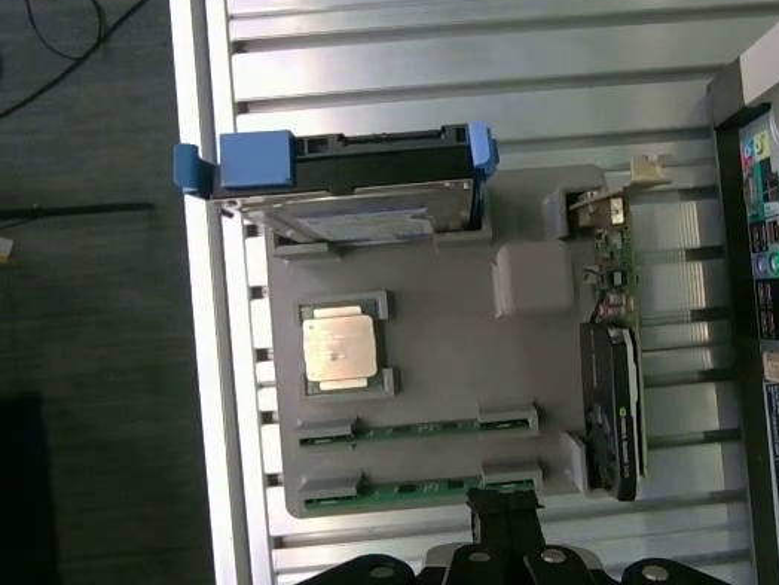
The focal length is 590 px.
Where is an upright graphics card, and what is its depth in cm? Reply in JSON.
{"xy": [613, 393], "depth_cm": 29.8}
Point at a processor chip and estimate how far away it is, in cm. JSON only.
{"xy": [344, 349], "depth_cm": 35.2}
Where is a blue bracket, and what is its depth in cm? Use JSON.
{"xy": [350, 183], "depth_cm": 22.2}
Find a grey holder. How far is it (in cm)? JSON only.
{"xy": [535, 289], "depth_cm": 23.3}
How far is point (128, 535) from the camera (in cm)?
118.5
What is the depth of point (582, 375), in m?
0.344
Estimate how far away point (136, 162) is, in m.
1.220
